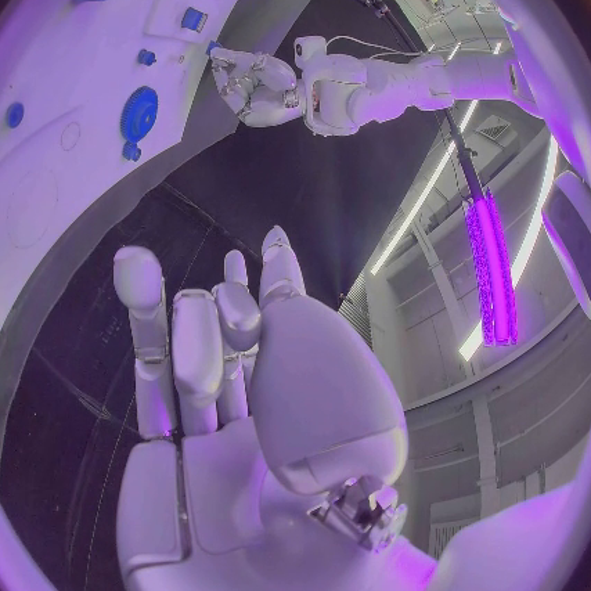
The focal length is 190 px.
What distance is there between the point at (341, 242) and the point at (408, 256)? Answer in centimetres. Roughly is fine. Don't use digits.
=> Two hundred twenty-seven centimetres
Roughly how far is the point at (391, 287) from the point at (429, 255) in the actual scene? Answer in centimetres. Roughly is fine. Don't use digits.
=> Ninety centimetres
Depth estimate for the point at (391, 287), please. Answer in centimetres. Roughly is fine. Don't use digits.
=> Three hundred three centimetres
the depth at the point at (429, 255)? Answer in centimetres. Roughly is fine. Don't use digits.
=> Two hundred twenty-three centimetres
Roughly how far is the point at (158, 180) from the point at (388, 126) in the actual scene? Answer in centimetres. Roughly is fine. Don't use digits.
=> One hundred twenty-seven centimetres
